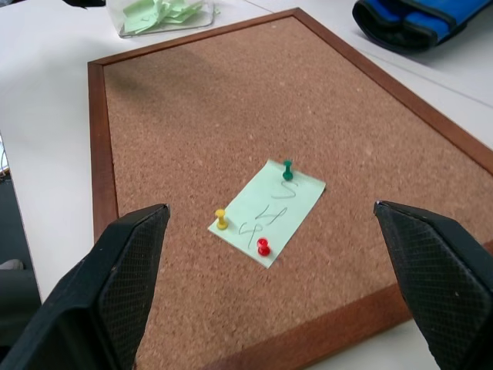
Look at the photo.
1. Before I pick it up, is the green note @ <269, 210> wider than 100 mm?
no
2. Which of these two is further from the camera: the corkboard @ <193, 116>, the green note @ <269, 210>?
My answer is the corkboard.
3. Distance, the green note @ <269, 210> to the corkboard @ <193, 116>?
Roughly 129 mm in a straight line.
